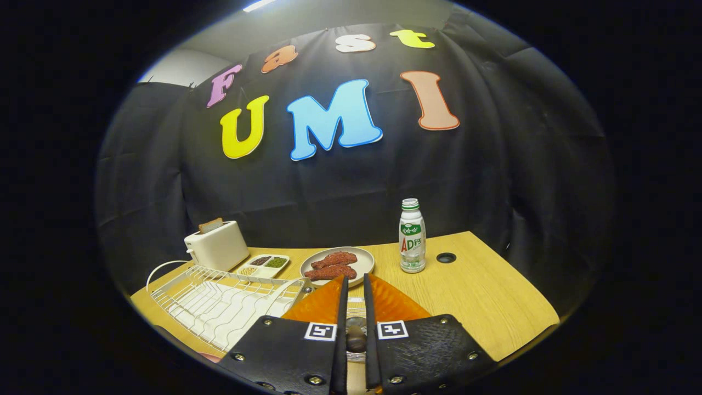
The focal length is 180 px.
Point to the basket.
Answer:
(356, 308)

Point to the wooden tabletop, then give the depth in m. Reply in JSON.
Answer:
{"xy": [482, 296], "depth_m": 0.228}

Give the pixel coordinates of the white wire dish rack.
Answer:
(219, 302)

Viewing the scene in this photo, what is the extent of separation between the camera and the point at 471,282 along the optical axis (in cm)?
28.4

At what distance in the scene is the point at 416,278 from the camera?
35.6 cm

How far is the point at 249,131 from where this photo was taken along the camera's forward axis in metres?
0.607

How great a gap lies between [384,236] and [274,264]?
0.376 metres

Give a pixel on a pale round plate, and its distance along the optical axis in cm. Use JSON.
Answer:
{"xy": [362, 263], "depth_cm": 45.9}

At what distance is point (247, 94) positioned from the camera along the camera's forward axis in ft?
1.899

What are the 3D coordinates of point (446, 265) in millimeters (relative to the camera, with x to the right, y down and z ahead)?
(220, 172, 377)

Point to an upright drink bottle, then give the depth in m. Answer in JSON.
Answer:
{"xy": [411, 237], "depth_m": 0.362}

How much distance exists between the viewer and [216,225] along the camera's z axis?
49.4 cm

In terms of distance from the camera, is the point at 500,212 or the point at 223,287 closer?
the point at 223,287

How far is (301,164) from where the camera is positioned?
601mm

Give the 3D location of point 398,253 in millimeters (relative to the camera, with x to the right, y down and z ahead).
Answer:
(125, 166, 501)

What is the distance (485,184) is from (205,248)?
0.961 m

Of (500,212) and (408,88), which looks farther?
(500,212)

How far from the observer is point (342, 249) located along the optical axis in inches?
21.01

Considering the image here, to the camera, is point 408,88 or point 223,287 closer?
point 223,287

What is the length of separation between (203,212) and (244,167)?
16.68 inches

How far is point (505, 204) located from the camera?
21.11 inches

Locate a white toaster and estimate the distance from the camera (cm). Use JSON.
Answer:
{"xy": [218, 246], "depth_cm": 43.0}

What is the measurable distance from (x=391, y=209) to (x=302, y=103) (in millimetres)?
558
